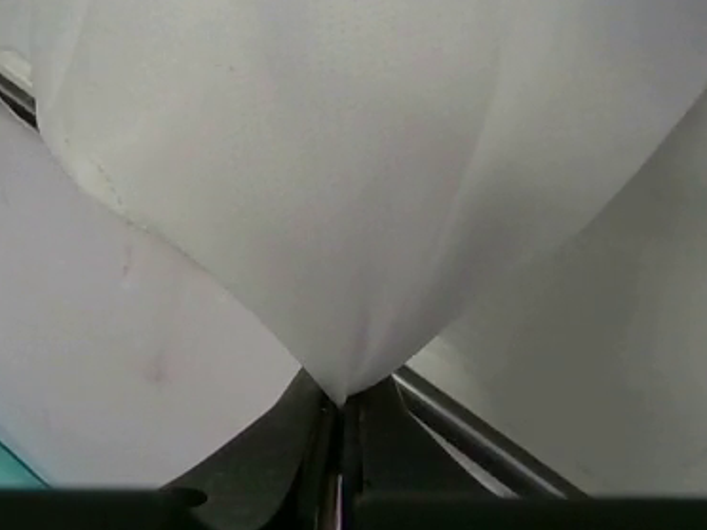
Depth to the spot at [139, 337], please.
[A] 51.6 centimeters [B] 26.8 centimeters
[B] 26.8 centimeters
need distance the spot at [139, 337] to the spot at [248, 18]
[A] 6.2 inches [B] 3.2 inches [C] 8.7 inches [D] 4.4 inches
[A] 6.2 inches
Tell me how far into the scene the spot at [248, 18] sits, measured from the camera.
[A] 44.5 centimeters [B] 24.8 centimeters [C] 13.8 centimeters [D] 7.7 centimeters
[C] 13.8 centimeters
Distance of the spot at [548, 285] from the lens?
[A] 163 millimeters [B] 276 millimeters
[A] 163 millimeters
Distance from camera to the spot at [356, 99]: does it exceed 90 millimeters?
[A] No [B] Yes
[B] Yes
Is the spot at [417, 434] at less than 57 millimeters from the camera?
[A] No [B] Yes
[A] No
